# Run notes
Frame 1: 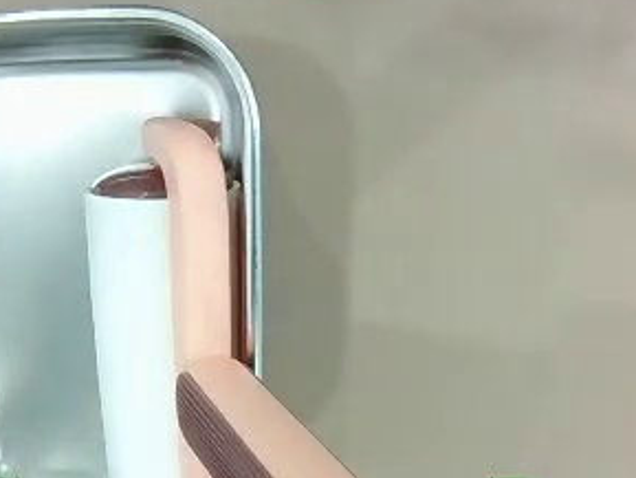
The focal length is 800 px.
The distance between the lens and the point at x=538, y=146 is 25.0cm.
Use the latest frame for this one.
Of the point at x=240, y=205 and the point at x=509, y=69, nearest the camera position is the point at x=240, y=205.
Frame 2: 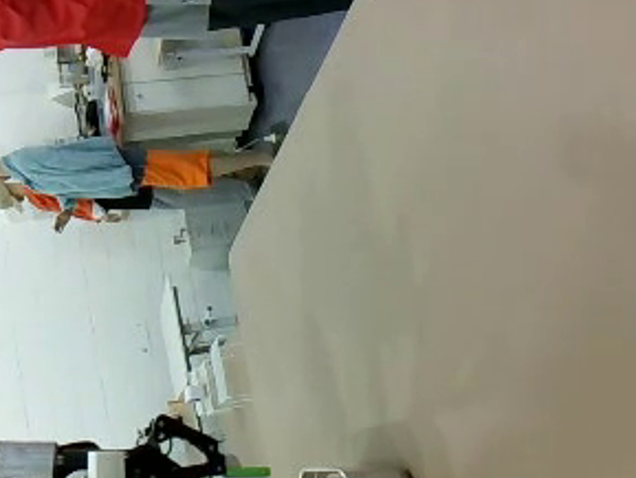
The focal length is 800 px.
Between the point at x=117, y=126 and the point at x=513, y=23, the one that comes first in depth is the point at x=513, y=23.
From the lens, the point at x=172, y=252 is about 482.0cm away.
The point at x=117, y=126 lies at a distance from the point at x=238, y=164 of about 68.6cm.
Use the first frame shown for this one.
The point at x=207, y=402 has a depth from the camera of 17.9cm.
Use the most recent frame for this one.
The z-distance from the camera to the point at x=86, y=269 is 460.6cm.
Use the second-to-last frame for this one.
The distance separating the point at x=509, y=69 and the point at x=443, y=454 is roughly 13.4cm.
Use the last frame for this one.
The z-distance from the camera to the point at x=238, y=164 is 430.1cm.
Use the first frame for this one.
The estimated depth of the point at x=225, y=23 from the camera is 24.0cm.
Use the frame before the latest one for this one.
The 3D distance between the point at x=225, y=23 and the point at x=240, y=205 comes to 7.0cm.
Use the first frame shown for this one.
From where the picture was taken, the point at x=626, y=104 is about 24.7cm away.
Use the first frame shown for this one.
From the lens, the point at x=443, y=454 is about 27.4cm away.
